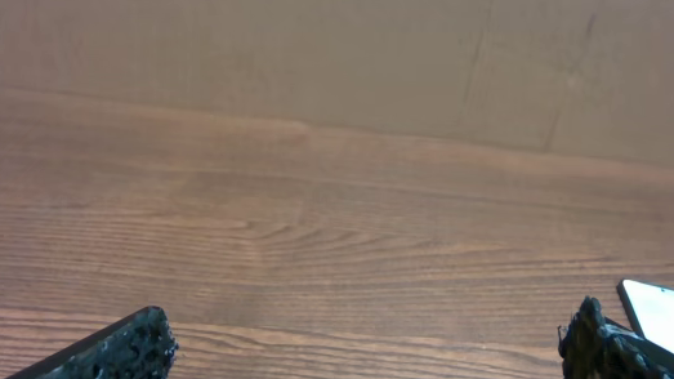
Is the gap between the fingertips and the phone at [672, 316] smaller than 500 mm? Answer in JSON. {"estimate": true}
